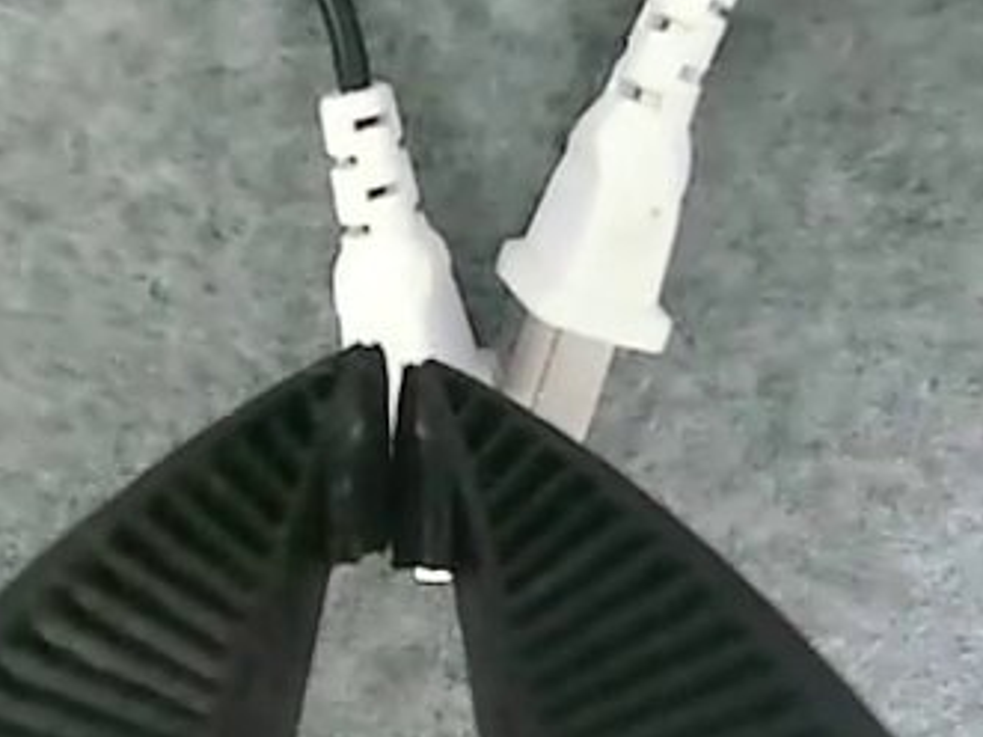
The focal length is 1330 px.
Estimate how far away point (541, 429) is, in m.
0.115
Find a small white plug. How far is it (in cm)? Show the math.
Pixel: (396, 295)
Edge pixels: (338, 264), (436, 229)
Size in pixels = sqrt((436 - 338)^2 + (264 - 229)^2) = 104 px
Actual size: about 1.1 cm
Distance = focal length * actual size / size in pixels = 1330 * 1.1 / 104 = 14.1 cm
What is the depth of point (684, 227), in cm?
15.4
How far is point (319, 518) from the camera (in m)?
0.111
